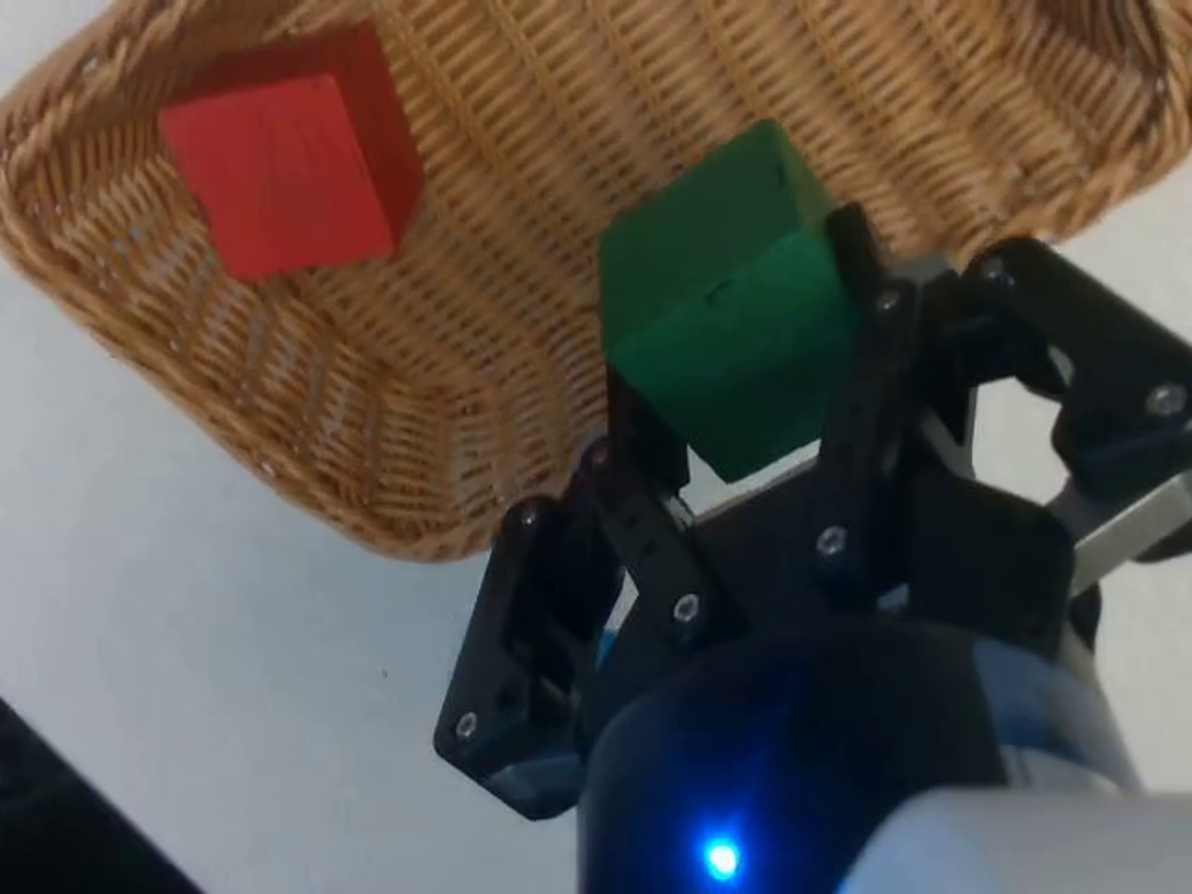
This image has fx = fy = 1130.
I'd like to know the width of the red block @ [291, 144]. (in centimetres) 6.5
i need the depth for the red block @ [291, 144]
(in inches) 11.6
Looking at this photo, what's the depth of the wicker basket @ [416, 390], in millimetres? 404
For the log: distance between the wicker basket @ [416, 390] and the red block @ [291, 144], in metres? 0.124
